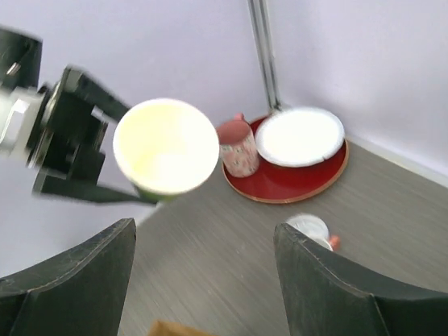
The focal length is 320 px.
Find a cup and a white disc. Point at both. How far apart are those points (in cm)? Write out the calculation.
Cup: at (165, 141), depth ≈ 29.8 cm
White disc: at (298, 137), depth ≈ 78.8 cm
Gap in the image plane ≈ 27.9 cm
Depth gap = 78.8 − 29.8 = 49.0 cm
Straight-line distance = √(gap in the image plane² + depth gap²) = √(27.9² + 49.0²) = 56.4 cm
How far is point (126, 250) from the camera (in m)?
0.135
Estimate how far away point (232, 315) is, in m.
0.594
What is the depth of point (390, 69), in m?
0.598
